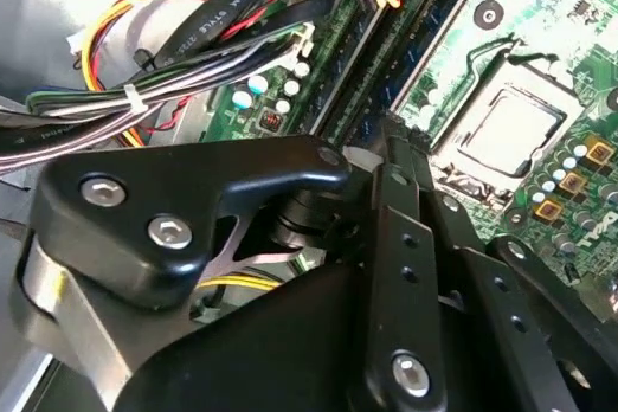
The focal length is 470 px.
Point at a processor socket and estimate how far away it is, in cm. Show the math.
Pixel: (516, 116)
Opposite edges: (467, 175), (549, 77)
Apparent size = √((549 - 467)² + (175 - 77)²) = 128 px
Physical size ≈ 5.5 cm
Distance = focal length × physical size / apparent size = 470 × 5.5 / 128 = 20.2 cm
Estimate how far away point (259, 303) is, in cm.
7.2
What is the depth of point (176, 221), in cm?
7.3
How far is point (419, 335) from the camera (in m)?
0.07
